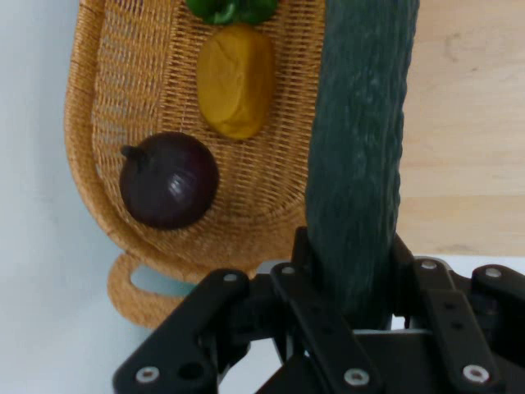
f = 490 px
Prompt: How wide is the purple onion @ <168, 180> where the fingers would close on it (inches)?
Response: It measures about 3.0 in.

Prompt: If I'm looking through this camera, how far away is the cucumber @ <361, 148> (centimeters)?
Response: About 15.3 cm.

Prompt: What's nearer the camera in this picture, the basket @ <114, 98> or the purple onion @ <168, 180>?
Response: Closer: the purple onion

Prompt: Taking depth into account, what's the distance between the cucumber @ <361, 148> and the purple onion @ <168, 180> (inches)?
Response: It's about 9.8 in.

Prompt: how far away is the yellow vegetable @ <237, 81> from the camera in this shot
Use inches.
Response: It's about 14.9 in away.

